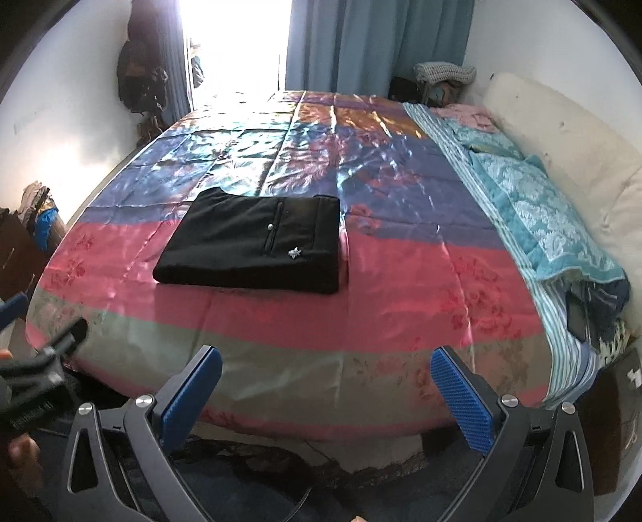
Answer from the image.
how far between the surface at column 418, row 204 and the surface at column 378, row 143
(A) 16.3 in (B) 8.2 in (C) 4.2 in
A

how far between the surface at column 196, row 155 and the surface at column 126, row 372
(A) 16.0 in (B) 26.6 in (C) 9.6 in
B

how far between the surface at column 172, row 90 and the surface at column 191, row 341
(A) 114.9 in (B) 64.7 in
A

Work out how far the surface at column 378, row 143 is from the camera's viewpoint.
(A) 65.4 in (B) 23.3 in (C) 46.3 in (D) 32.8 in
D

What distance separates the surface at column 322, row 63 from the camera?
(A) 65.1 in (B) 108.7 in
A

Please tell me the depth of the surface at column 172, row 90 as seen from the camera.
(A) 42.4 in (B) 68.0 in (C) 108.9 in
B

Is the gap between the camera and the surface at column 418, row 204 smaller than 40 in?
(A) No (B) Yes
B

